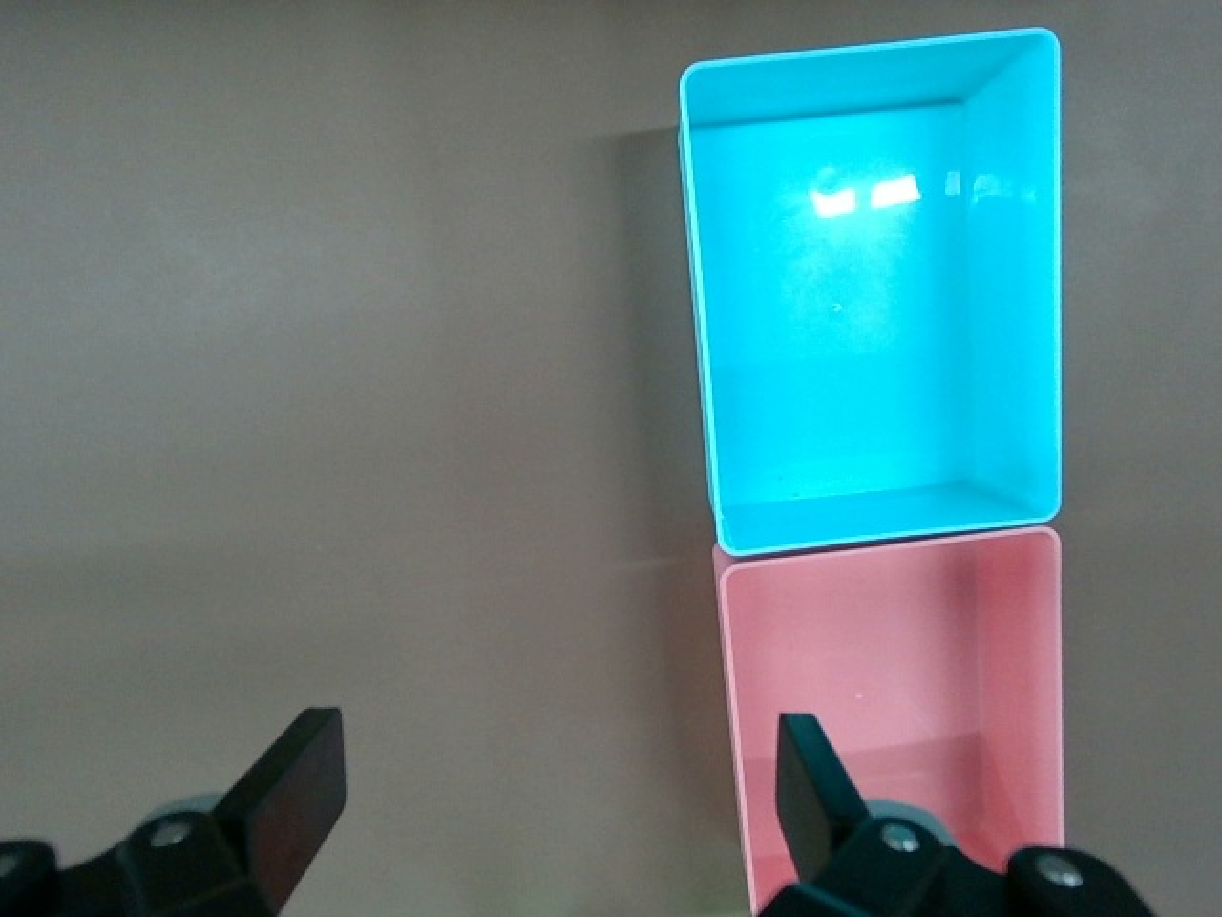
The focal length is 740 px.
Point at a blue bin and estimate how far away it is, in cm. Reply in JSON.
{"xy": [871, 190], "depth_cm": 56.3}
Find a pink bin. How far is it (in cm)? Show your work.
Position in the image: (919, 644)
Endpoints: (732, 731), (1061, 701)
Size in pixels = sqrt((1061 - 732)^2 + (731 - 701)^2) = 330 px
Actual size: about 25.1 cm
Distance from the camera = focal length * actual size / size in pixels = 740 * 25.1 / 330 = 56.3 cm
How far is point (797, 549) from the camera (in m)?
0.521
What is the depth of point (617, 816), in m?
0.644
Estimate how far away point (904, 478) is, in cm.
59.9
